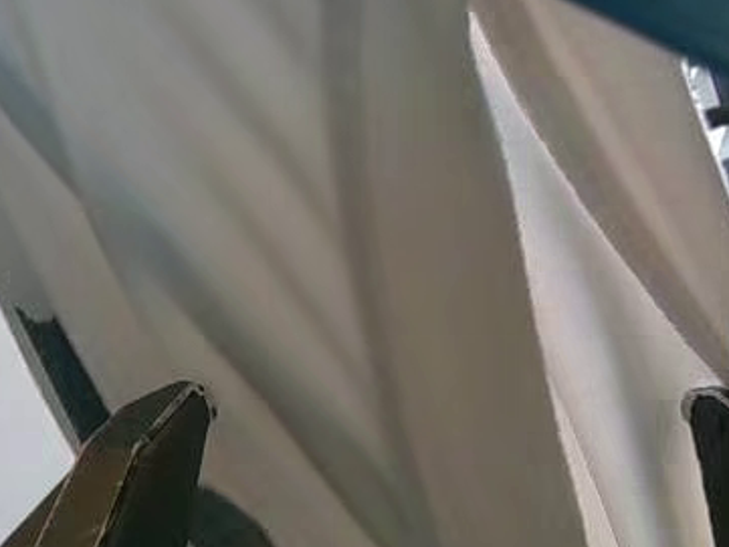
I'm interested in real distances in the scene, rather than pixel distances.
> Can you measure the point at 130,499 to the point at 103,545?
0.3 inches.
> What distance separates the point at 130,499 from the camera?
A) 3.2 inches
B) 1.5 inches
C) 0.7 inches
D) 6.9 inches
A
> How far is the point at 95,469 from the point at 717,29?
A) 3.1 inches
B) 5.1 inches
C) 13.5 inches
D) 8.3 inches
A
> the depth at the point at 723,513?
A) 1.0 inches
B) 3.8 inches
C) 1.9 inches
B
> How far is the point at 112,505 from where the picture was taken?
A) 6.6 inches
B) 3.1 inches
B
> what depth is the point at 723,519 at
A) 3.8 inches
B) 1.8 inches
A
